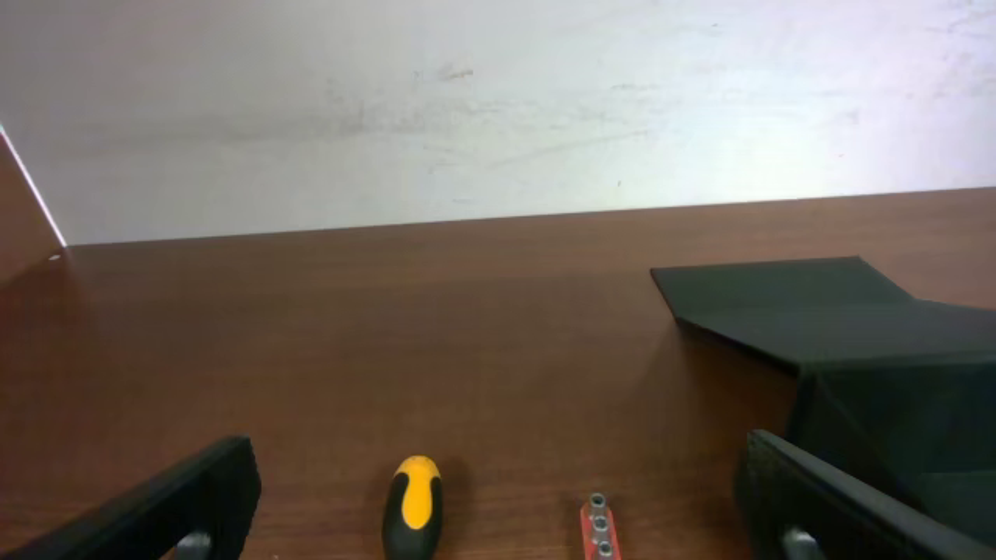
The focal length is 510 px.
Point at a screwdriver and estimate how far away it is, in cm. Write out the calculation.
Pixel: (413, 512)
Opposite edges: (386, 507), (441, 507)
Size in the image = 441 - 386 = 55 px
Physical size ≈ 2.7 cm
Depth = focal length · physical size / size in the image = 510 · 2.7 / 55 = 25.0 cm
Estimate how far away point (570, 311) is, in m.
0.440
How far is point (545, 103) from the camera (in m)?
0.557
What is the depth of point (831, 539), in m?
0.069
